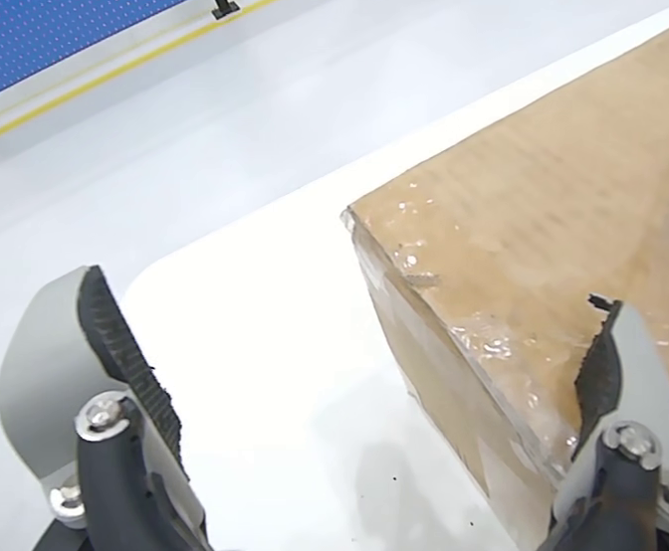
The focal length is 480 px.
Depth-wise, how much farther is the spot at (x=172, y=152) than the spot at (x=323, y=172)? About 1.0 ft.
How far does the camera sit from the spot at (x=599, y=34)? About 5.3 ft.
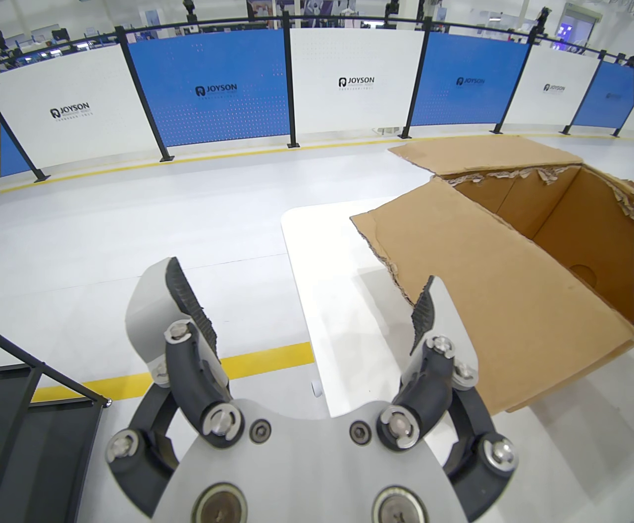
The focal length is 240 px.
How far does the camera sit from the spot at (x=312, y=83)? About 7.8 ft.
